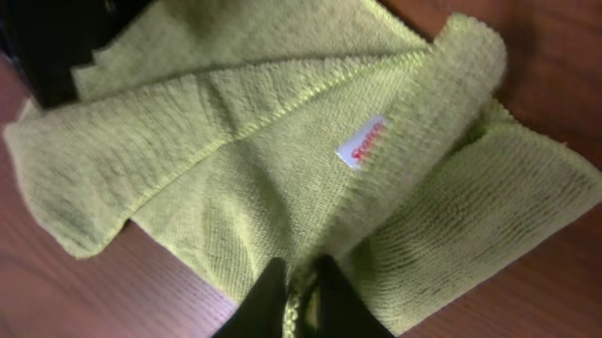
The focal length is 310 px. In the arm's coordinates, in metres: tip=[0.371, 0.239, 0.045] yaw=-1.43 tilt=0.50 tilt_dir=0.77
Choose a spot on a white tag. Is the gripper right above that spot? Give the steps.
White tag: at (362, 144)
Going straight down, the gripper lands at: (331, 239)
Error right in the picture ≈ 0.014 m
Error up in the picture ≈ 0.044 m
Picture right, in the arm's axes = (cos(yaw), sin(yaw)) = (cos(-1.43), sin(-1.43)) = (0.140, -0.990)
Picture up, in the arm's axes = (-sin(yaw), cos(yaw)) = (0.990, 0.140)
Move = error right × picture right + error up × picture up = 0.014 × (0.140, -0.990) + 0.044 × (0.990, 0.140) = (0.046, -0.008) m
New position = tip + move = (0.371, 0.239) + (0.046, -0.008) = (0.417, 0.231) m
Length of the move = √(0.046² + (-0.008)²) = 0.047 m
Lined up (within 0.02 m)? 0.047 ≥ 0.02, so no
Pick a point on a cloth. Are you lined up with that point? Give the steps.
Cloth: at (236, 160)
Going straight down, the gripper lands at: (331, 239)
Error right in the picture ≈ -0.047 m
Error up in the picture ≈ 0.037 m
Picture right, in the arm's axes = (cos(yaw), sin(yaw)) = (cos(-1.43), sin(-1.43)) = (0.140, -0.990)
Picture up, in the arm's axes = (-sin(yaw), cos(yaw)) = (0.990, 0.140)
Move = error right × picture right + error up × picture up = -0.047 × (0.140, -0.990) + 0.037 × (0.990, 0.140) = (0.030, 0.052) m
New position = tip + move = (0.371, 0.239) + (0.030, 0.052) = (0.401, 0.291) m
Length of the move = √(0.030² + 0.052²) = 0.060 m
Lined up (within 0.02 m)? 0.060 ≥ 0.02, so no
